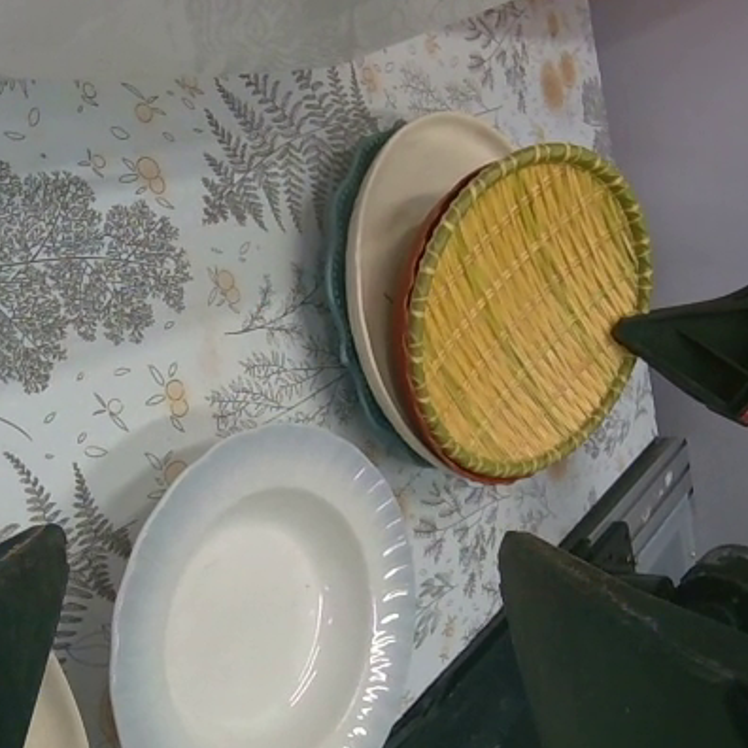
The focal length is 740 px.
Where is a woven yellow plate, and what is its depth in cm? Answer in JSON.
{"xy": [535, 263], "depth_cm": 40.5}
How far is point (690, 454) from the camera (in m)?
0.802
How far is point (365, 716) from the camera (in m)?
0.363
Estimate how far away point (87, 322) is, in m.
0.296
